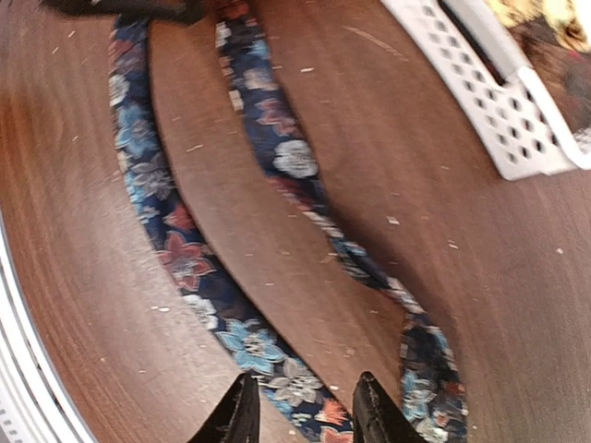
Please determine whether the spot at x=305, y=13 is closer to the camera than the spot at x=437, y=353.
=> no
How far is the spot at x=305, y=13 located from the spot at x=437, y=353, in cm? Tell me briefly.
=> The distance from the spot at x=305, y=13 to the spot at x=437, y=353 is 26.6 centimetres.
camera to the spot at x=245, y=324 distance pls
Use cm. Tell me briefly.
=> The spot at x=245, y=324 sits 18.1 centimetres from the camera.
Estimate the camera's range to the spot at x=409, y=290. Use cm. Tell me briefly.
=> The camera sees the spot at x=409, y=290 at a depth of 19.4 centimetres.
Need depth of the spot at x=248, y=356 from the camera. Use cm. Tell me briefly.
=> The distance from the camera to the spot at x=248, y=356 is 17.8 centimetres.
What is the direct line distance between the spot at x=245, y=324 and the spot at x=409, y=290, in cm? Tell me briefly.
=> The distance of the spot at x=245, y=324 from the spot at x=409, y=290 is about 10.7 centimetres.
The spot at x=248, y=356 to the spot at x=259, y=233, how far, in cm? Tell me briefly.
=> The estimated distance from the spot at x=259, y=233 to the spot at x=248, y=356 is 7.8 centimetres.
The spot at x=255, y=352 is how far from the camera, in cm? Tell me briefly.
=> The distance from the camera to the spot at x=255, y=352 is 17.9 centimetres.
